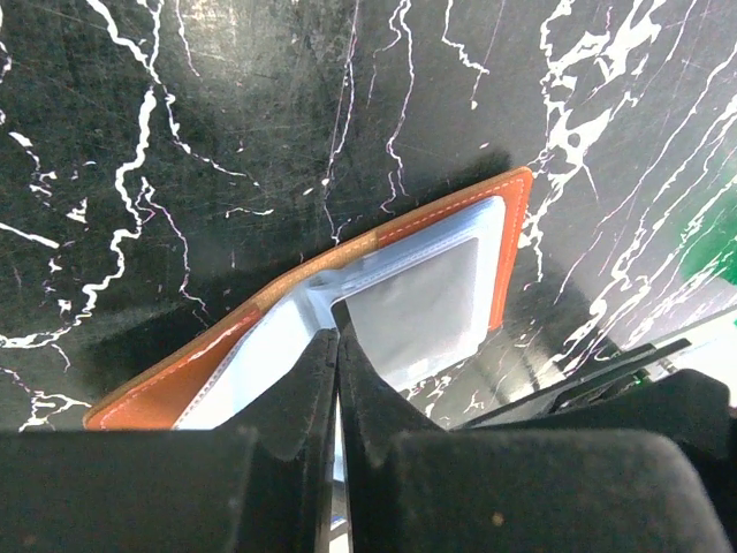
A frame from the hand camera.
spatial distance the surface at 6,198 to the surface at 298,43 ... 6.8 centimetres.
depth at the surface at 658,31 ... 16.0 centimetres.
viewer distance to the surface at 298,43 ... 10.5 centimetres.
